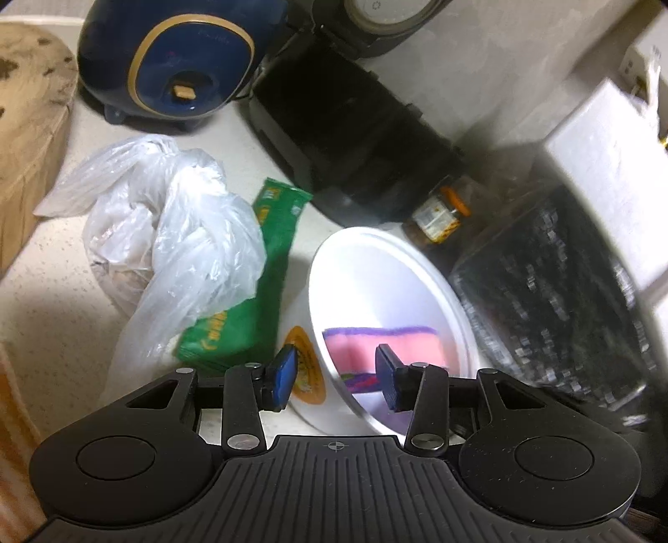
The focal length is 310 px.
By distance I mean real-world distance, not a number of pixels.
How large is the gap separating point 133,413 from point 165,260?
0.097 m

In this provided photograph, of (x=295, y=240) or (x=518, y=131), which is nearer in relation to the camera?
(x=295, y=240)

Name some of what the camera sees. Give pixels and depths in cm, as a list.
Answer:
- crumpled plastic bag [167,234]: 14.4 cm
- green wrapper [266,306]: 22.0 cm

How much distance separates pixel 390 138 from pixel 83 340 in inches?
13.02

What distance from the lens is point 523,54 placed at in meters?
0.408

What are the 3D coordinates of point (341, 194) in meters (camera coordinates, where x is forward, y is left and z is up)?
(0.355, -0.008, 0.095)

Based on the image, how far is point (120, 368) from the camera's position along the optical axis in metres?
0.130

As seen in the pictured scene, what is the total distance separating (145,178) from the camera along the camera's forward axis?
14.9 centimetres

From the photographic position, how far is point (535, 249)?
374mm

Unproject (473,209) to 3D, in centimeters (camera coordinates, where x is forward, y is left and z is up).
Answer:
(54.1, -26.5, 12.5)

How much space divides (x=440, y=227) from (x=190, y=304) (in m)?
0.447

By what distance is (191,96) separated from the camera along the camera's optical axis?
22.6 cm

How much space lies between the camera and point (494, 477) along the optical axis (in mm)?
45

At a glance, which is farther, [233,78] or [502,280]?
[502,280]

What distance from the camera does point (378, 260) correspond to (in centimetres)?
21.6

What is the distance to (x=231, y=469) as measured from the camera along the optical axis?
0.051 metres

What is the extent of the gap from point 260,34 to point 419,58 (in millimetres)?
456

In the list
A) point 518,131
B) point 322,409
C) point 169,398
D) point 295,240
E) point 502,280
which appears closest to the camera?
point 169,398
